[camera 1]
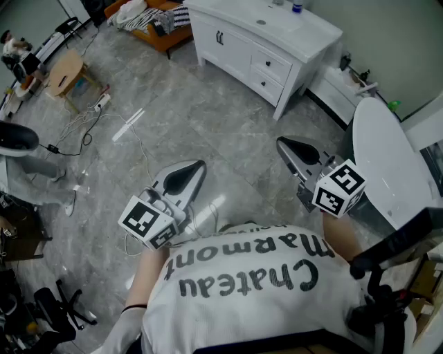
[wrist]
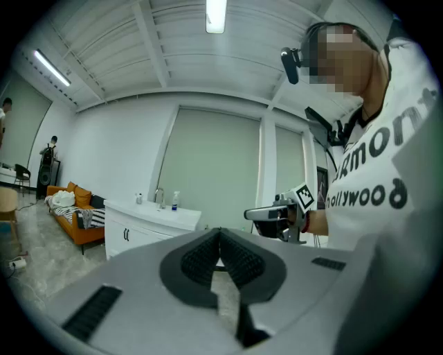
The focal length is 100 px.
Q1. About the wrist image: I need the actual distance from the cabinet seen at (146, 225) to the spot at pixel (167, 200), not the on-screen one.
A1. I'd say 2.2 ft.

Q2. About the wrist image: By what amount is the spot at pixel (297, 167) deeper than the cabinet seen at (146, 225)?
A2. The spot at pixel (297, 167) is 3.0 ft farther back.

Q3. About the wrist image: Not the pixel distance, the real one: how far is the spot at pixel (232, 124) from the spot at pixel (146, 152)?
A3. Roughly 4.8 ft in a straight line.

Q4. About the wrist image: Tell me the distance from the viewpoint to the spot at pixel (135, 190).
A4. Roughly 4.0 ft.

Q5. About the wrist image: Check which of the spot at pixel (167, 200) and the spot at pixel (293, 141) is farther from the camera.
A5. The spot at pixel (293, 141), by depth.

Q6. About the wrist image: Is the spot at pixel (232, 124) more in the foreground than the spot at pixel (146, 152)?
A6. no

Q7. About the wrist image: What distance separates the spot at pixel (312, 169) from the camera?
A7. About 5.1 ft.

